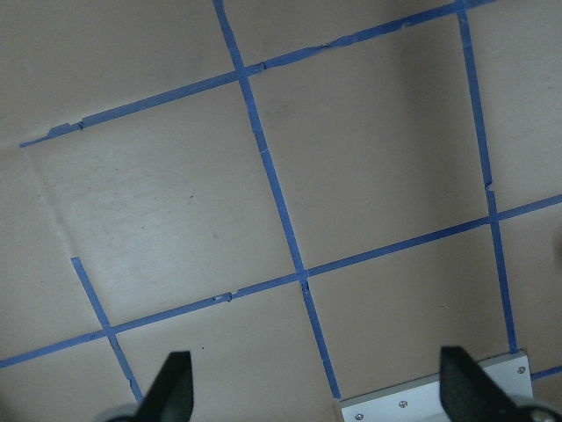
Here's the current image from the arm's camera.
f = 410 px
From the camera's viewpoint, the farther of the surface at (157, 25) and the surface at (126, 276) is the surface at (126, 276).
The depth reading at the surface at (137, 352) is 50.5 centimeters.
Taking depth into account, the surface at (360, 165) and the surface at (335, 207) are 5.6 centimeters apart.
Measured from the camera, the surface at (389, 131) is 45.0 centimeters away.
